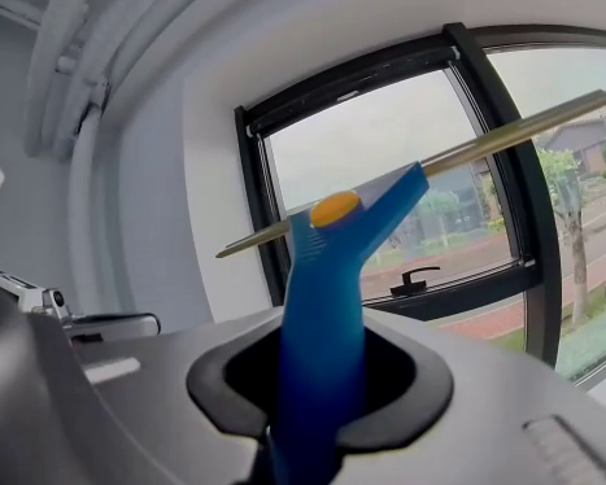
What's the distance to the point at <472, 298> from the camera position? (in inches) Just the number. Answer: 18.6
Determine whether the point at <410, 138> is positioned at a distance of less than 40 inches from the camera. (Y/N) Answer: Y
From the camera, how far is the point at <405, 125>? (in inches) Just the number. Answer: 22.3
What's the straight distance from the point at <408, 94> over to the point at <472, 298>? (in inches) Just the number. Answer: 29.5
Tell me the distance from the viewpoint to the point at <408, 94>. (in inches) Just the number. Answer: 21.1
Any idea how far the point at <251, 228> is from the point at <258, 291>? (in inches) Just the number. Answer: 8.6
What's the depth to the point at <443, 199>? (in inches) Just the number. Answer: 21.9
